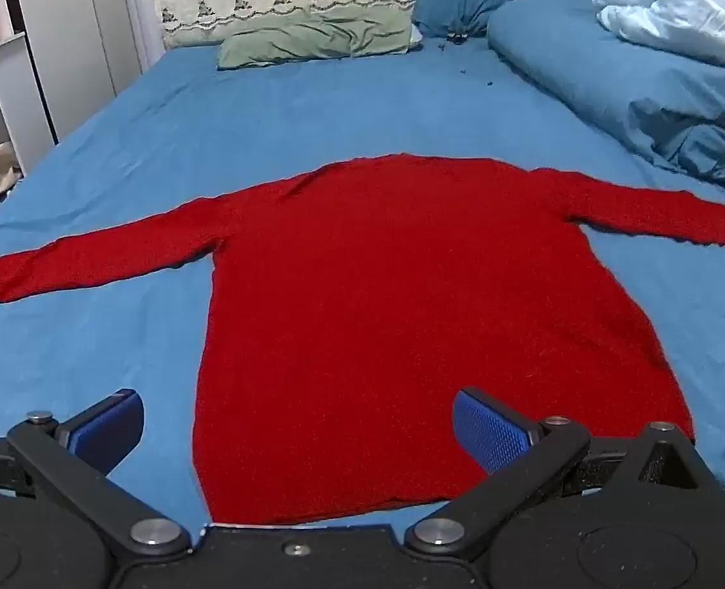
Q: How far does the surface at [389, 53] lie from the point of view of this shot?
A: 1362 mm.
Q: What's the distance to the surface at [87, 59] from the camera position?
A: 1391 mm.
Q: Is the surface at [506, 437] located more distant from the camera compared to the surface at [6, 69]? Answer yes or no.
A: No.
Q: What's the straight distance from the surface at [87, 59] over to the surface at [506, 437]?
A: 1862 mm.
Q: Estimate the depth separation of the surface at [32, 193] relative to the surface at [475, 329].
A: 300 mm.
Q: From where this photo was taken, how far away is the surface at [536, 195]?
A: 625 mm.
